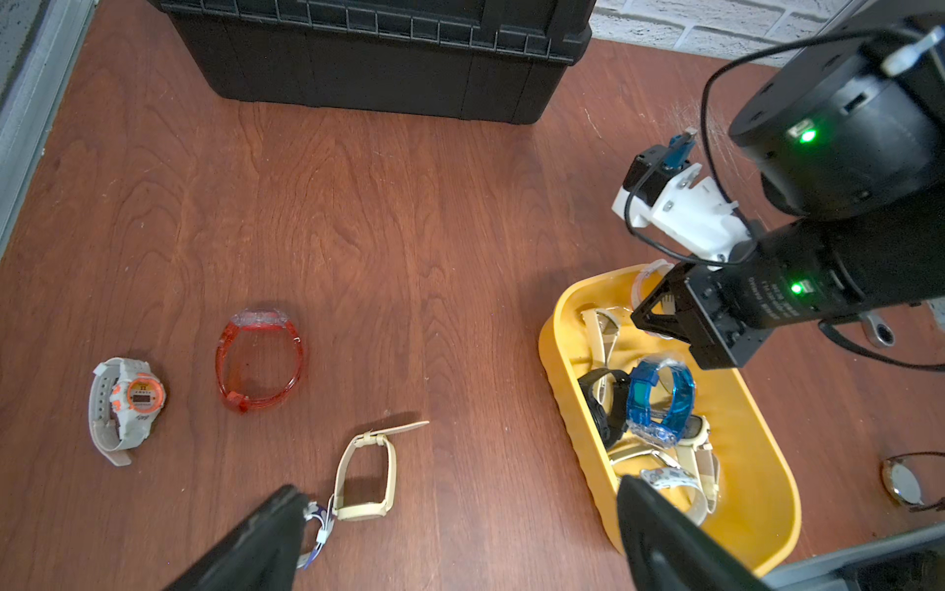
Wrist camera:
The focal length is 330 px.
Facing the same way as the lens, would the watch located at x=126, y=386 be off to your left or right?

Left.

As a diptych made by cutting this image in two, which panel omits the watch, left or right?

Right.

